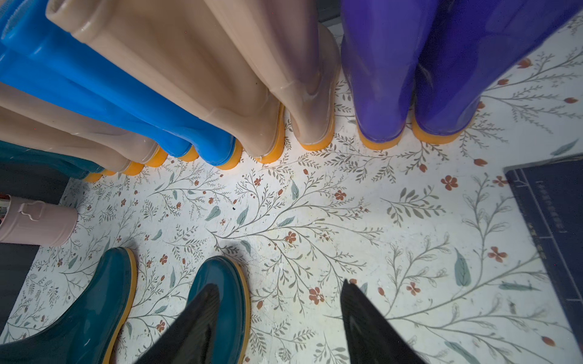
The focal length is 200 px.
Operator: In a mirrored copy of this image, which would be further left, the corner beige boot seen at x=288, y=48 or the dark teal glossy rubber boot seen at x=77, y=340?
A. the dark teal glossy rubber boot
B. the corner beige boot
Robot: B
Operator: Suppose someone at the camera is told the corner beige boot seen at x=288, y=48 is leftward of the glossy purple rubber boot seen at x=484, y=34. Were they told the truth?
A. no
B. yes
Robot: B
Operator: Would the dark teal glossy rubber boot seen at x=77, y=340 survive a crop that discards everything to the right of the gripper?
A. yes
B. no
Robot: A
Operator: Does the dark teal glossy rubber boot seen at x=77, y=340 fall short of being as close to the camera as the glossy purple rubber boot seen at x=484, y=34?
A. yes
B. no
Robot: A
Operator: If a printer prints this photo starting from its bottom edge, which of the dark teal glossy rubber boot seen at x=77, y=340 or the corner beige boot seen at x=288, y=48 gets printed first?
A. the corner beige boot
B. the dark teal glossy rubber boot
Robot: B
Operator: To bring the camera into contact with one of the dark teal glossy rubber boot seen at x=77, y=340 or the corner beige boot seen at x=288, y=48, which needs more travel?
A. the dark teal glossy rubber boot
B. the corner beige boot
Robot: A
